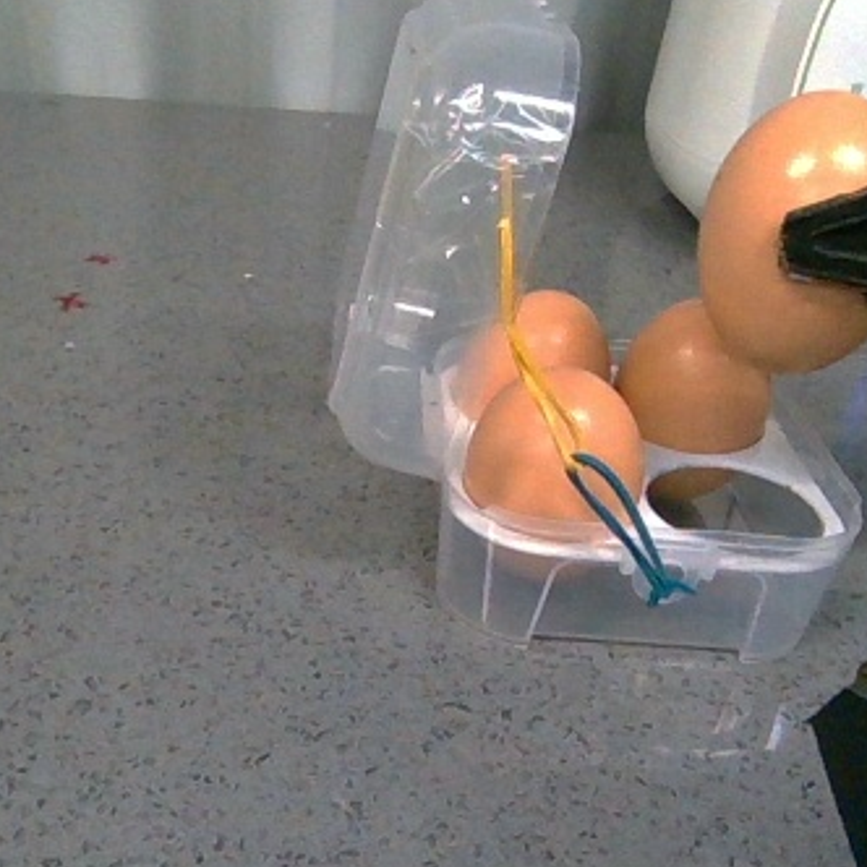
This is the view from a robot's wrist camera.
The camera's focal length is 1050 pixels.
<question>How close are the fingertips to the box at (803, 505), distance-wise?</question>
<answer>215 mm.</answer>
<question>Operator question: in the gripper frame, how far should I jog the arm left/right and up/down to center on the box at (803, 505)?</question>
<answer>Right 124 mm / down 75 mm.</answer>
